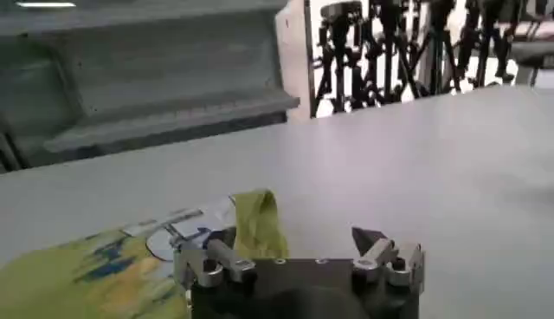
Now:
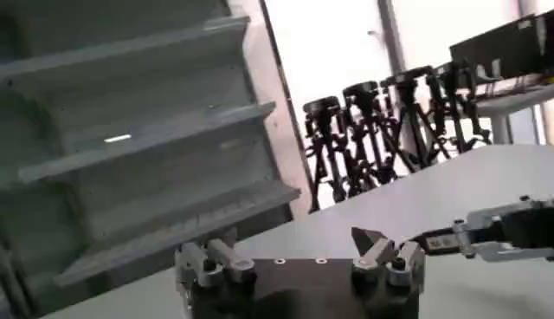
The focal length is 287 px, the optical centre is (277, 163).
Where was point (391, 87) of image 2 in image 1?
[424, 6]
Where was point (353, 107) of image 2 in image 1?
[376, 20]
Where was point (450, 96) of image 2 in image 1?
[486, 29]
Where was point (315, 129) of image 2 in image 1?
[329, 38]
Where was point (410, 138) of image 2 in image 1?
[428, 69]
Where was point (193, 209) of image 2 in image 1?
[187, 101]
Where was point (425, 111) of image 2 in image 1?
[453, 42]
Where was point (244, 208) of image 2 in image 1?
[239, 108]
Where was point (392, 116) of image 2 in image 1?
[415, 40]
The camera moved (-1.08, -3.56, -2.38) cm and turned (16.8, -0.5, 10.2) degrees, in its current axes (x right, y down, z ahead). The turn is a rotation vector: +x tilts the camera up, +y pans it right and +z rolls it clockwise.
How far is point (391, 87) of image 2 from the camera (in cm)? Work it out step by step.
In image 1: (424, 6)
Lens distortion: small
Without the rotation = (424, 6) rotated by (-16.8, 0.5, -10.2) degrees = (390, 82)
Parallax in y = 82 - 87 = -5 px, too small to triangulate
Depth: about 158.4 cm
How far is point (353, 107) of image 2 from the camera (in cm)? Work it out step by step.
In image 1: (376, 20)
Lens distortion: small
Without the rotation = (376, 20) rotated by (-16.8, 0.5, -10.2) degrees = (352, 100)
Parallax in y = 100 - 107 = -7 px, too small to triangulate
Depth: about 146.0 cm
